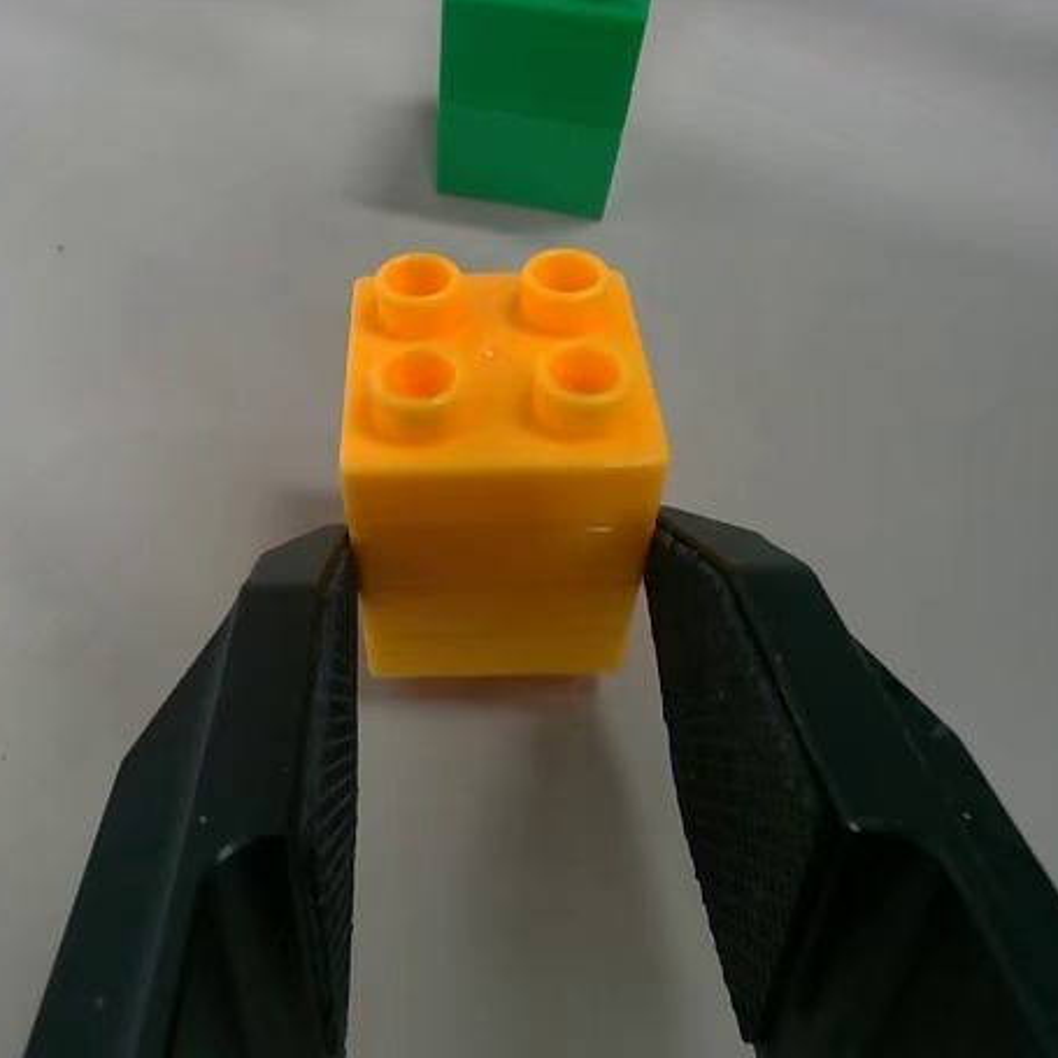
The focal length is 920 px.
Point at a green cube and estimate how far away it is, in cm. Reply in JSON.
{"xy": [540, 73], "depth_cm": 14.3}
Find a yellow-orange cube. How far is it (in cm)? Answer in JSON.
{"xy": [501, 445], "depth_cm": 8.8}
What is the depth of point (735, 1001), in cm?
7.3
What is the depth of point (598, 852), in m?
0.098
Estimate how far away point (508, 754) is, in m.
0.104
